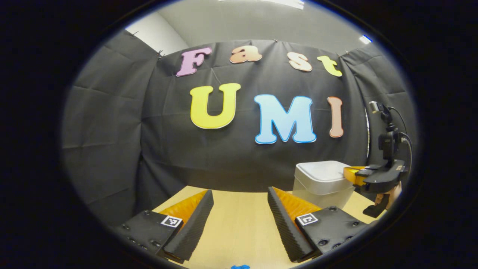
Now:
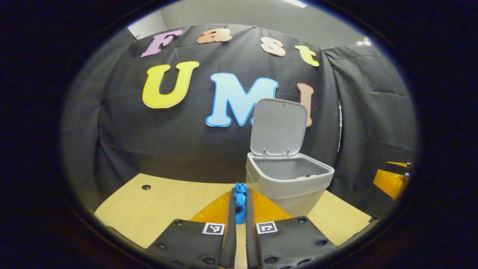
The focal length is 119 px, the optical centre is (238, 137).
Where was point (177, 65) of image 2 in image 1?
[219, 87]
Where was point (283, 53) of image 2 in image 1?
[309, 67]
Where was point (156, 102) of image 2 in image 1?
[206, 123]
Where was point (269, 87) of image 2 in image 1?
[305, 105]
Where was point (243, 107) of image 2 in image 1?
[285, 125]
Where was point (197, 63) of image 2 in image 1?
[239, 85]
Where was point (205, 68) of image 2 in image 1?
[246, 90]
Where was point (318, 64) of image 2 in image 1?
[341, 74]
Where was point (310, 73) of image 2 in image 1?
[336, 84]
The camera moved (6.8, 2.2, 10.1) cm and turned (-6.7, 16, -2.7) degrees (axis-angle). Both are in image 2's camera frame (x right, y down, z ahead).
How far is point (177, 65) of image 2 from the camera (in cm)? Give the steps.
In image 1: (219, 87)
Lens distortion: too large to triangulate
Estimated depth ≈ 51.0 cm
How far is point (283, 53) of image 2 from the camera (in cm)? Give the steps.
In image 1: (309, 67)
Lens distortion: too large to triangulate
Estimated depth ≈ 58.9 cm
